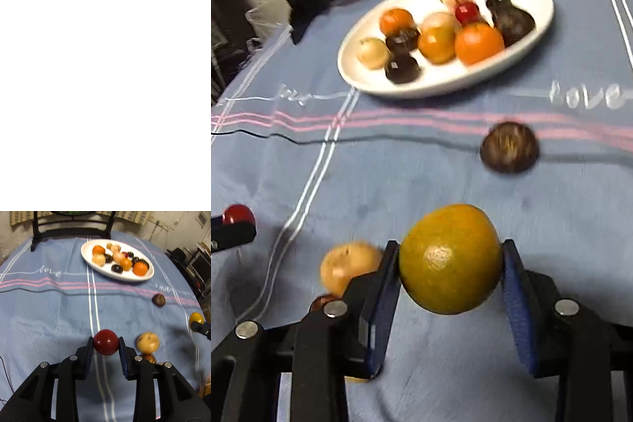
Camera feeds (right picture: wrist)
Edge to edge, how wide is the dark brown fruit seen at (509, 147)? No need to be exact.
roughly 4cm

